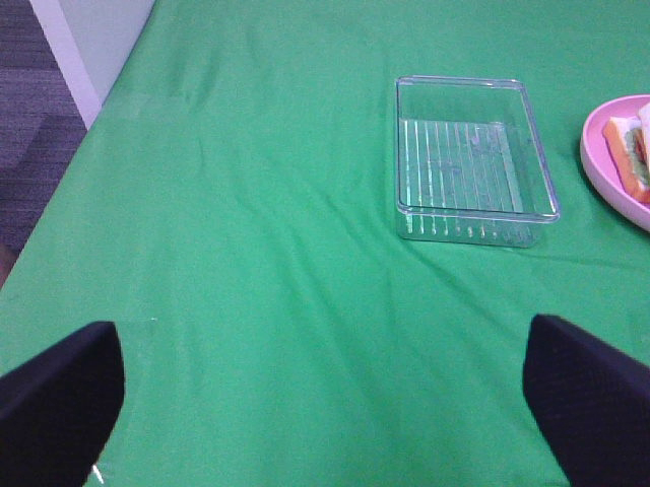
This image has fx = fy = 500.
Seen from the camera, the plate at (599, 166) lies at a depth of 47.4 centimetres.
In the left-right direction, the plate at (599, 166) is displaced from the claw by 26.5 centimetres to the right.
